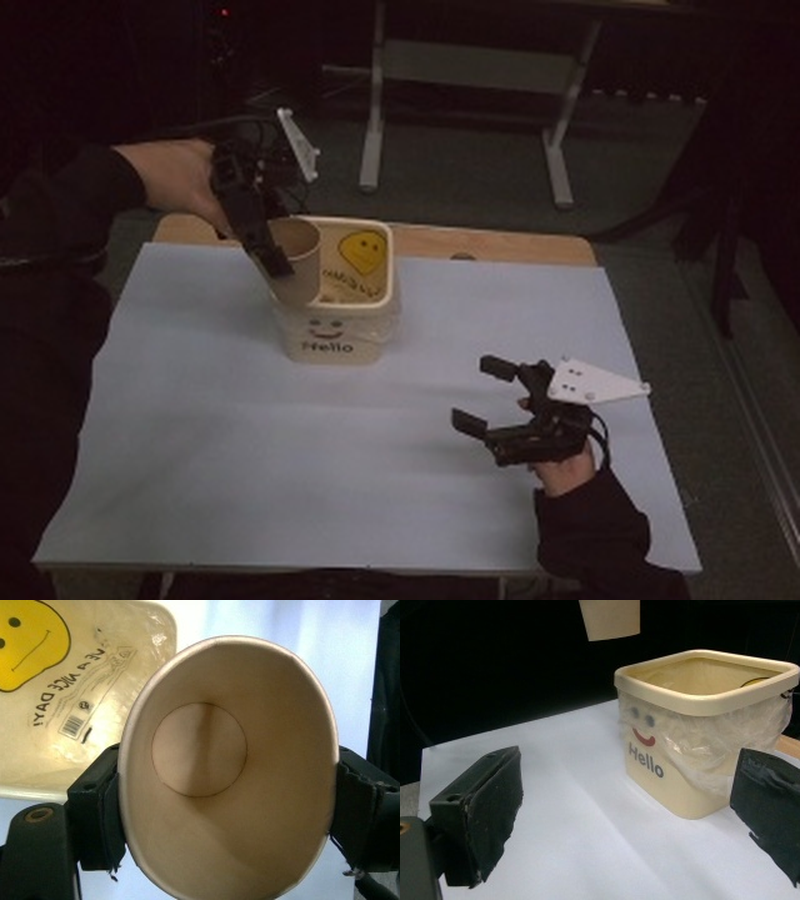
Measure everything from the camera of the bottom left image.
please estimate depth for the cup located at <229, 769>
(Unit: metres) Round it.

0.15 m

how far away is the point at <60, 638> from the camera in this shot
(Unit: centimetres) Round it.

23 cm

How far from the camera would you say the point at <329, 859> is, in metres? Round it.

0.37 m

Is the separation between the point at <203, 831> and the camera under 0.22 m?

yes

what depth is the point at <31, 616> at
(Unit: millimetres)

213 mm

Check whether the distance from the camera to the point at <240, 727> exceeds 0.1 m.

yes

